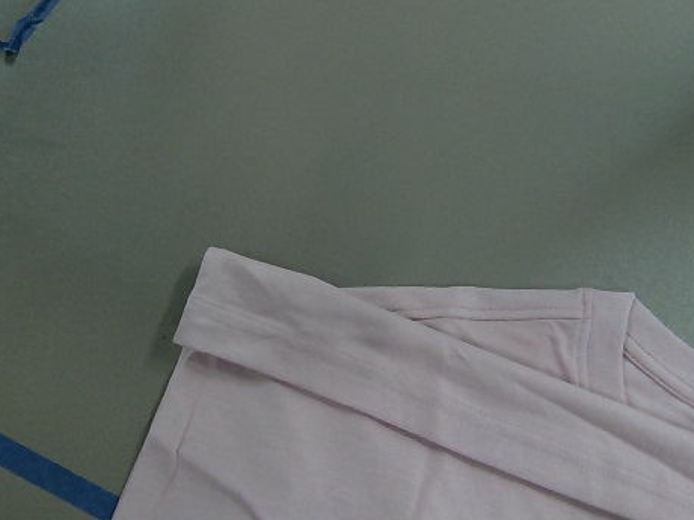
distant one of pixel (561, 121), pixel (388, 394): pixel (561, 121)
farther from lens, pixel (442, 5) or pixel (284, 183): pixel (442, 5)
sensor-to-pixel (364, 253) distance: 0.316m
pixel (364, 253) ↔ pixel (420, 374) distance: 0.059m
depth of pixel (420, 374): 0.297m
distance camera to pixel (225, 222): 0.311m
